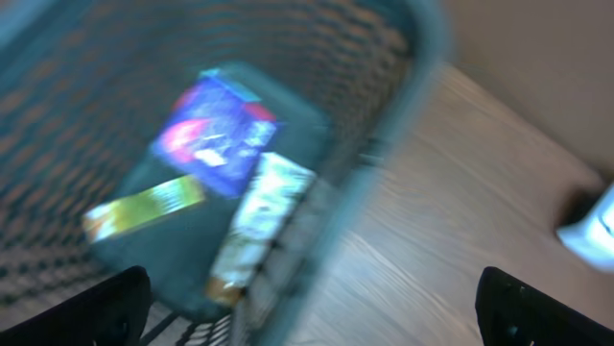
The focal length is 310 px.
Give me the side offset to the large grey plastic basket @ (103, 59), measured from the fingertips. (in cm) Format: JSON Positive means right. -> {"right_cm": -18.9}
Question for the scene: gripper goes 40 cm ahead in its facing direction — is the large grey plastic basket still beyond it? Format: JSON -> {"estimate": false}
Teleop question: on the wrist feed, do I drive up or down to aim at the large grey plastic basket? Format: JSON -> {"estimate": "up"}
